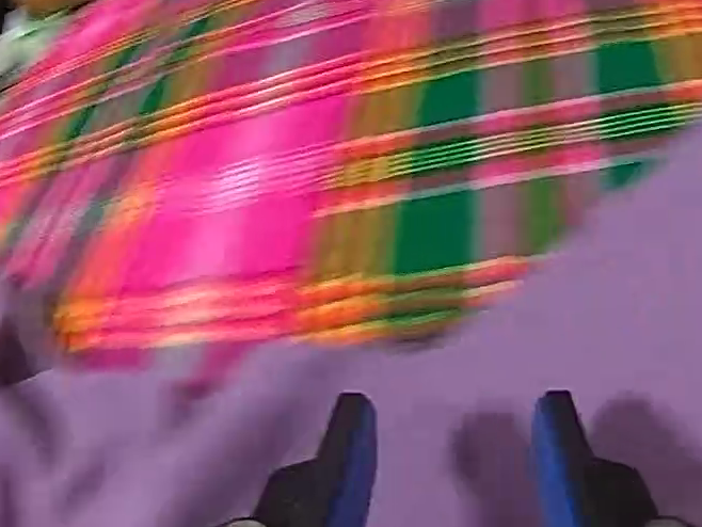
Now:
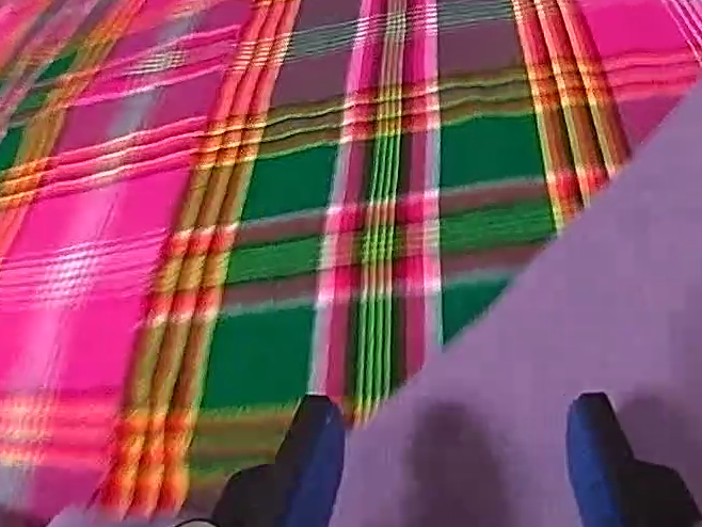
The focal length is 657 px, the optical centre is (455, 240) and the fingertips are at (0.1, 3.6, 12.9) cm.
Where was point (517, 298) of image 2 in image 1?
[649, 193]
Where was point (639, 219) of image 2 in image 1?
out of view
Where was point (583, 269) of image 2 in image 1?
out of view
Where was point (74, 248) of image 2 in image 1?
[242, 162]
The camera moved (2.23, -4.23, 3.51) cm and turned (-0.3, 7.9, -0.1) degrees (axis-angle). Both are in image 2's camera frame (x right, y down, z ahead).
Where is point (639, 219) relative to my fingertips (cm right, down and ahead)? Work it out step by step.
In image 1: out of view, so can't triangulate
Depth ≈ 19.7 cm
Right of the camera ≈ 5.7 cm
Down from the camera ≈ -0.7 cm
From the fingertips = (right, down, depth) - fingertips = (5.7, -0.7, 19.7) - (0.1, 3.6, 12.9) = (5.6, -4.3, 6.8) cm
Would the fingertips close on that exact spot? no
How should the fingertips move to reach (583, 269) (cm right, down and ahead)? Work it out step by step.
In image 1: out of view, so can't triangulate
Depth ≈ 18.9 cm
Right of the camera = (x - centre x) * depth / focal length = (583 - 455) * 18.9 / 657 = 3.7 cm
Down from the camera = (y - centre y) * depth / focal length = (269 - 240) * 18.9 / 657 = 0.8 cm
From the fingertips = (right, down, depth) - fingertips = (3.7, 0.8, 18.9) - (0.1, 3.6, 12.9) = (3.6, -2.8, 6.0) cm
Would the fingertips close on that exact spot? no
